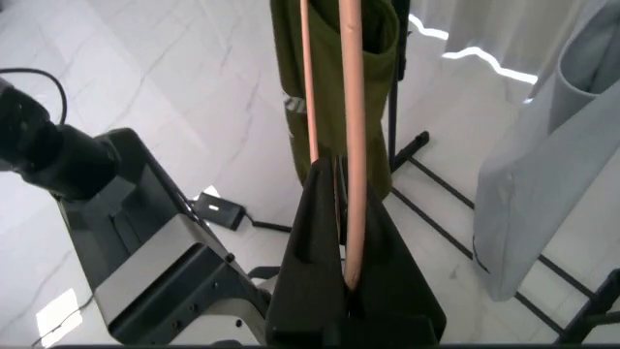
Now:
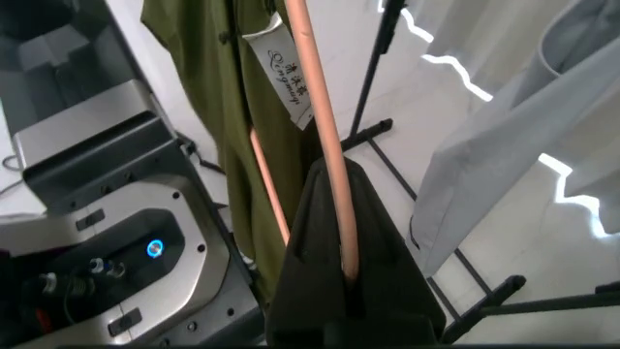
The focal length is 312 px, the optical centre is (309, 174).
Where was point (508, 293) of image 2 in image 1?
[615, 292]
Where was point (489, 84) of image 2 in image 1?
[524, 64]
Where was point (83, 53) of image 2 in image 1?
[133, 197]
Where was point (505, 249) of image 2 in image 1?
[596, 241]
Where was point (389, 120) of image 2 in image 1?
[425, 133]
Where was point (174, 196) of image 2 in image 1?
[237, 324]
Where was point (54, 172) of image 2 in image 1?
[133, 318]
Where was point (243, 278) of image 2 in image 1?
out of view
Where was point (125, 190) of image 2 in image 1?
[194, 326]
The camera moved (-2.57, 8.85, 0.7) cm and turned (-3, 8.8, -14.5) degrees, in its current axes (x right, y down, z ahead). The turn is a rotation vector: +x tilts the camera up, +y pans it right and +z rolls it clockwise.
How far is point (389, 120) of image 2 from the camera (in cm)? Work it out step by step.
Same point in image 1: (425, 133)
Lens distortion: small
Corrected for the turn = (425, 133) rotated by (3, -8.8, 14.5) degrees = (382, 142)
Disparity in y = 142 - 120 = 22 px
Pixels from centre = 142 - 174 = -32 px
Depth = (focal length × move down - pixels from centre × move ahead) / disparity = (312 × 8.85 - (-32) × 0.7) / 22 = (2761.2 - (-22.4)) / 22 = 2783.6 / 22 = 126.5 cm
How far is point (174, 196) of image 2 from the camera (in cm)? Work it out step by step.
Same point in image 1: (237, 324)
Lens distortion: small
Corrected for the turn = (237, 324) rotated by (3, -8.8, 14.5) degrees = (152, 283)
Disparity in y = 283 - 196 = 87 px
Pixels from centre = 283 - 174 = 109 px
Depth = (focal length × move down - pixels from centre × move ahead) / disparity = (312 × 8.85 - 109 × 0.7) / 87 = (2761.2 - 76.3) / 87 = 2684.9 / 87 = 30.9 cm
